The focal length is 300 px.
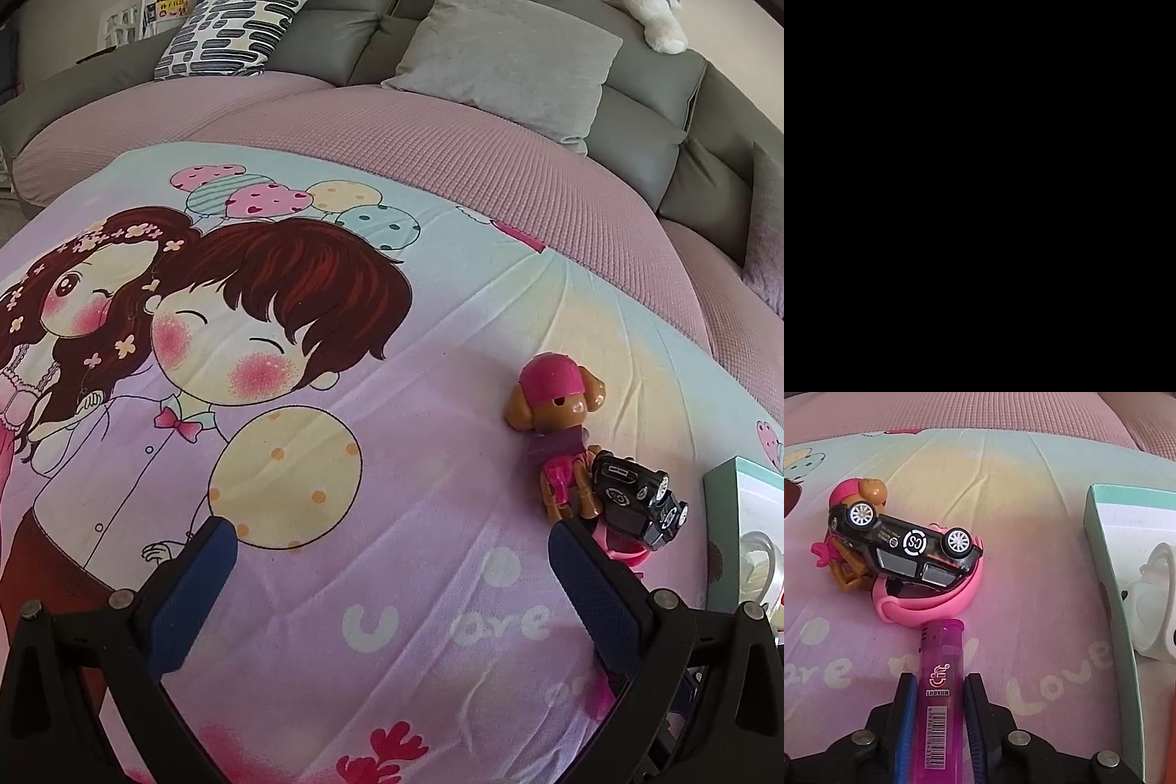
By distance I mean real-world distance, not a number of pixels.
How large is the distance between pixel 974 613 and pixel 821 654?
83 millimetres

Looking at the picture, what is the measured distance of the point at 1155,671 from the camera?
0.12 metres

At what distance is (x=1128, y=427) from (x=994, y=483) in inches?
14.30

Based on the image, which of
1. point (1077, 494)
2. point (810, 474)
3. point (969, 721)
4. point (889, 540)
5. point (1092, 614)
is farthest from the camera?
point (810, 474)

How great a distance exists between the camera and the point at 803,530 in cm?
19.0

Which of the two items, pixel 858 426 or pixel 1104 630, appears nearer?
pixel 1104 630

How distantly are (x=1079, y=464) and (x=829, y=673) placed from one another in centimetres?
24.2

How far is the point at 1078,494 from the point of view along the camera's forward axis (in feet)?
0.66

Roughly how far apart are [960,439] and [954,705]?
0.817ft

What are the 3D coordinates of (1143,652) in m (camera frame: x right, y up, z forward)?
(0.071, -0.026, 0.110)

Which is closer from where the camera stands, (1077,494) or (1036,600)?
(1036,600)

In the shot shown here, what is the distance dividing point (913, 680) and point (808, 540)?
0.461 ft

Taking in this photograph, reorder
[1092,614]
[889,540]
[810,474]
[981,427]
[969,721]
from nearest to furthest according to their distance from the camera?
[969,721] < [889,540] < [1092,614] < [810,474] < [981,427]

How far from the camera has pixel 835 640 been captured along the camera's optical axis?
13.9 cm

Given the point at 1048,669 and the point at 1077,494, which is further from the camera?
the point at 1077,494

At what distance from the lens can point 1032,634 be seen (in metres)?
0.14

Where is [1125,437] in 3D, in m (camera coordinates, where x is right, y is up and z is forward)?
(0.209, 0.208, 0.337)

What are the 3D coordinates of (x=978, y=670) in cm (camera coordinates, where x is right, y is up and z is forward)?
(0.0, -3.7, 12.8)

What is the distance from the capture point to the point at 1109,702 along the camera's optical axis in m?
0.12

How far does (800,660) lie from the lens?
0.13m

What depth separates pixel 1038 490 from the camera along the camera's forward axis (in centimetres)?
20.4

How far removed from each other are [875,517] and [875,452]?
0.18 metres

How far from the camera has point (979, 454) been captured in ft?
0.79
